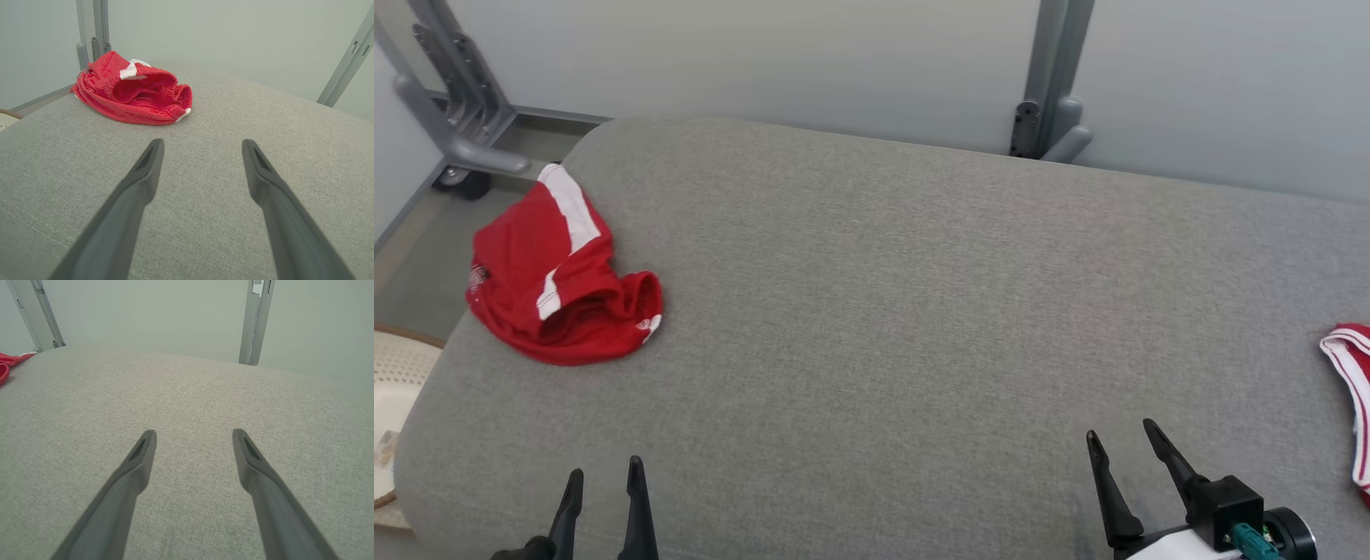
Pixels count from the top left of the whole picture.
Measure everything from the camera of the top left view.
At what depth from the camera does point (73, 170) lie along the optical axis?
20.5 cm

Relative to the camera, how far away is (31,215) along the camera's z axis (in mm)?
169

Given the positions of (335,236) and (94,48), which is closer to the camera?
(335,236)

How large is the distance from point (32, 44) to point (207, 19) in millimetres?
589

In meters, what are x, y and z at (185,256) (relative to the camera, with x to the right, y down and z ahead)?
(-0.001, 0.097, 0.164)

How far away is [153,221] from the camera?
7.09 inches

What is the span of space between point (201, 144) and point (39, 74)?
0.747 meters

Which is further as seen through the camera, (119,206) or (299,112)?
(299,112)

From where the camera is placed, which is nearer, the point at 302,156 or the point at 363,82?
the point at 302,156

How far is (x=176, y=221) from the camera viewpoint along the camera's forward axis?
0.183m

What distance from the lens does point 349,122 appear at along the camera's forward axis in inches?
14.70

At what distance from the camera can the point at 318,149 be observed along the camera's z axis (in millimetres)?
276

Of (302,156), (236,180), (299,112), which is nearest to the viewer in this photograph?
(236,180)

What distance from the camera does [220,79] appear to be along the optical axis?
0.427 m

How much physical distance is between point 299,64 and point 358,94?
245 mm

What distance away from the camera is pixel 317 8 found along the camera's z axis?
56.6 cm

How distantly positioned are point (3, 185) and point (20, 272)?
0.259ft

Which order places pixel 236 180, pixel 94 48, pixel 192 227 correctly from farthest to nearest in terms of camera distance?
pixel 94 48 → pixel 236 180 → pixel 192 227

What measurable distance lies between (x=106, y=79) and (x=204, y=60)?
1.915ft

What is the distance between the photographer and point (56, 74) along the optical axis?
748 mm

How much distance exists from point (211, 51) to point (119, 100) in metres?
0.578

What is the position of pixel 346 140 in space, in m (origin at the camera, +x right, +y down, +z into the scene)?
(0.266, 0.001, 0.311)

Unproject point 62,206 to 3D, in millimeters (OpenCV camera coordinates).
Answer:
(-110, 59, 179)
